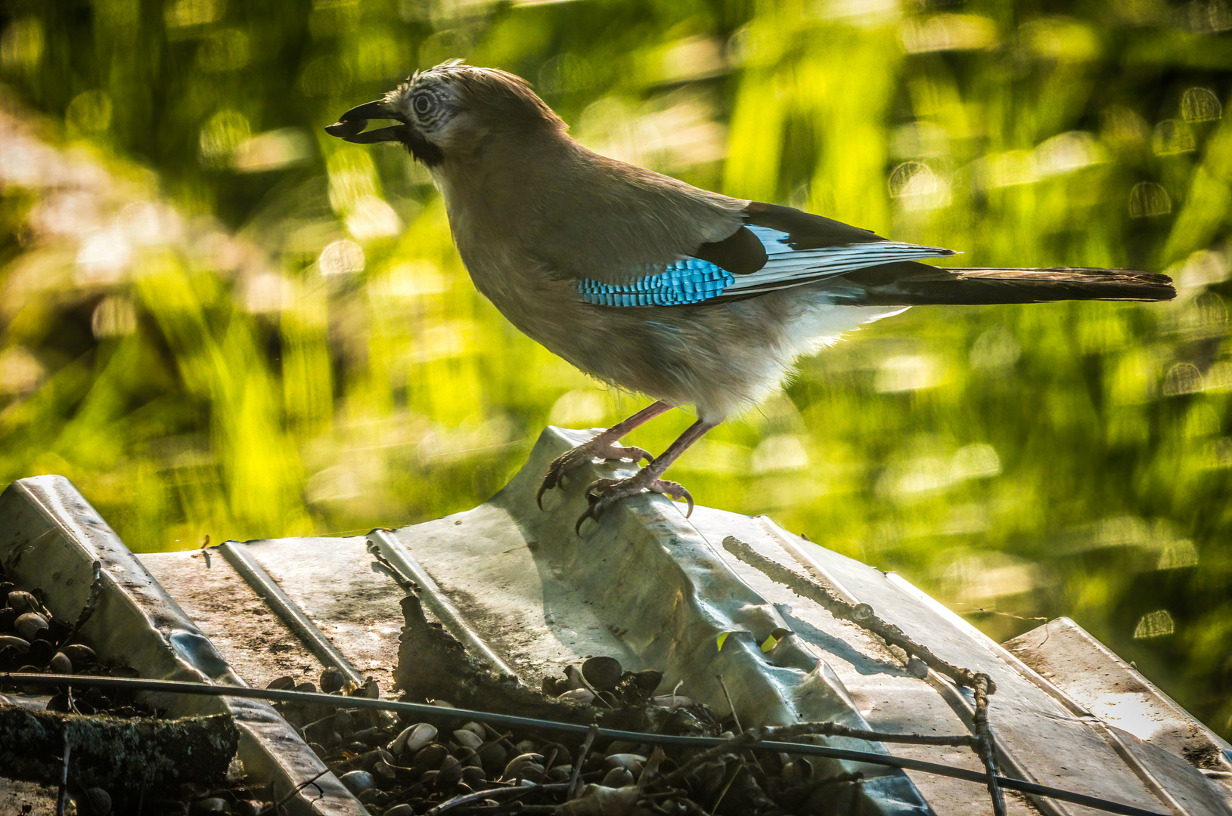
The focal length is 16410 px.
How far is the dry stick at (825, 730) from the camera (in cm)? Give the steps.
Opposite edges: (673, 773), (976, 740)
Physical span ≈ 11.5 cm
Span in pixels = √((976 − 673)² + (773 − 740)²) = 305 px
Distance from the camera = focal length × physical span / span in pixels = 16410 × 11.5 / 305 = 618.7 cm
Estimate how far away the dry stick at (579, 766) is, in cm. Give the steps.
Opposite edges: (595, 722), (567, 799)
Physical span ≈ 3.1 cm
Span in pixels = √((595 − 567)² + (799 − 722)²) = 82 px
Distance from the camera = focal length × physical span / span in pixels = 16410 × 3.1 / 82 = 620.4 cm
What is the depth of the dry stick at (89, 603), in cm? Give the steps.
Opposite edges: (99, 560), (60, 650)
Physical span ≈ 3.7 cm
Span in pixels = √((99 − 60)² + (650 − 560)²) = 98 px
Distance from the camera = focal length × physical span / span in pixels = 16410 × 3.7 / 98 = 619.6 cm
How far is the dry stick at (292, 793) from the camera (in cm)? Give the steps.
Opposite edges: (259, 815), (326, 772)
Physical span ≈ 3.0 cm
Span in pixels = √((326 − 259)² + (815 − 772)²) = 80 px
Distance from the camera = focal length × physical span / span in pixels = 16410 × 3.0 / 80 = 615.4 cm
